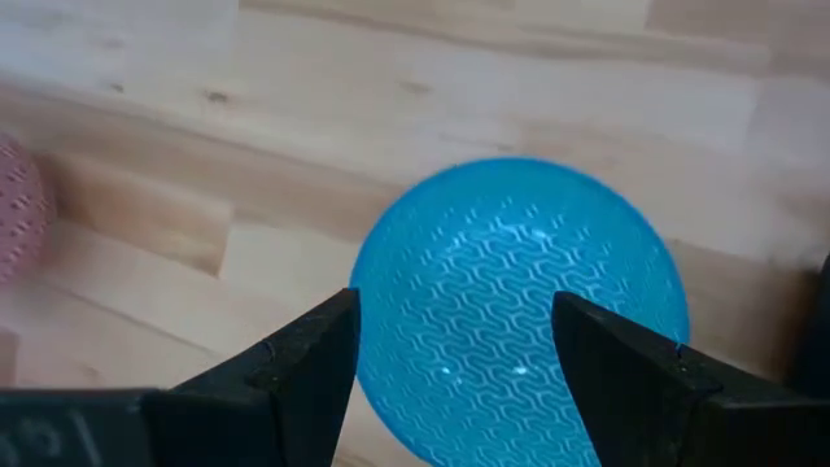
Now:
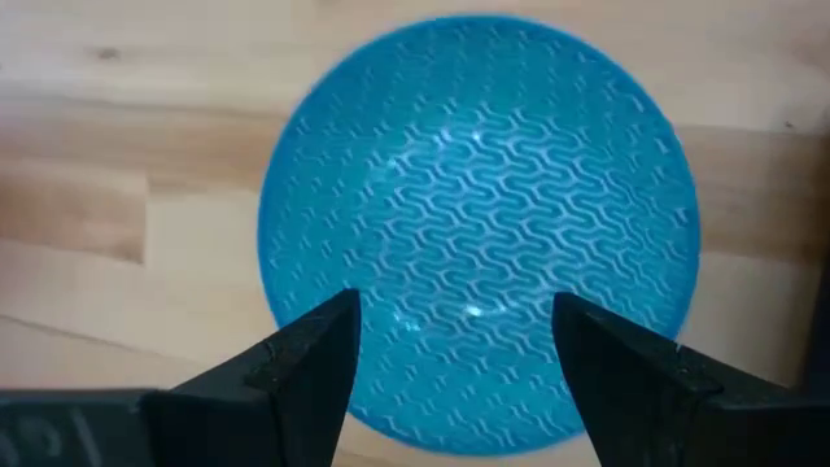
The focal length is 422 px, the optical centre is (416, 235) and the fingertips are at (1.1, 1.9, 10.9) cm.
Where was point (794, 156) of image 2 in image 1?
[772, 282]
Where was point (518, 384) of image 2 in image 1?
[530, 434]
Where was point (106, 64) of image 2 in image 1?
[215, 105]
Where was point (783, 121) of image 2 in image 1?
[769, 255]
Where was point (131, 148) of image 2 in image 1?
[224, 180]
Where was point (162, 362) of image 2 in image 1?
[207, 359]
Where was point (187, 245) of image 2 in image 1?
[259, 269]
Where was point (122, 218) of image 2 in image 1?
[206, 237]
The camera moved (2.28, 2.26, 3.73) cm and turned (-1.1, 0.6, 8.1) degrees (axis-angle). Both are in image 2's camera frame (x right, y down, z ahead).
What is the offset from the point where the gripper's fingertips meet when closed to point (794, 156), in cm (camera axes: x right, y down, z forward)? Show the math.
Match in image 1: (772, 282)
Lens distortion: small
Without the rotation = (772, 282) rotated by (1.1, -0.6, -8.1) degrees = (767, 224)
Shift in y = 224 - 156 = 68 px
Pixels from centre = 224 - 235 = -11 px
Depth = (focal length * move down - pixels from centre * move ahead) / shift = (422 * 2.26 - (-11) * 3.73) / 68 = (953.72 - (-41.03)) / 68 = 994.75 / 68 = 14.6 cm
Right of the camera ~ 13.3 cm
Down from the camera ~ -2.8 cm
Offset = (right, down, depth) - fingertips = (13.3, -2.8, 14.6) - (1.1, 1.9, 10.9) = (12.2, -4.7, 3.7) cm
Would closing now pinch that exact spot? no
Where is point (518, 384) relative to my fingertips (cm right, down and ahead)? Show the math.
Match in image 1: (530, 434)
Lens distortion: small
Without the rotation = (530, 434) rotated by (1.1, -0.6, -8.1) degrees = (550, 406)
Shift in x = 550 - 518 = 32 px
Pixels from centre = 550 - 416 = 134 px
Depth = (focal length * move right - pixels from centre * move ahead) / shift = (422 * 2.28 - 134 * 3.73) / 32 = (962.16 - 499.82) / 32 = 462.34 / 32 = 14.4 cm
Right of the camera = (x - centre x) * depth / focal length = (518 - 416) * 14.4 / 422 = 3.5 cm
Down from the camera = (y - centre y) * depth / focal length = (384 - 235) * 14.4 / 422 = 5.1 cm
Offset = (right, down, depth) - fingertips = (3.5, 5.1, 14.4) - (1.1, 1.9, 10.9) = (2.4, 3.2, 3.5) cm
Would closing now pinch that exact spot? no
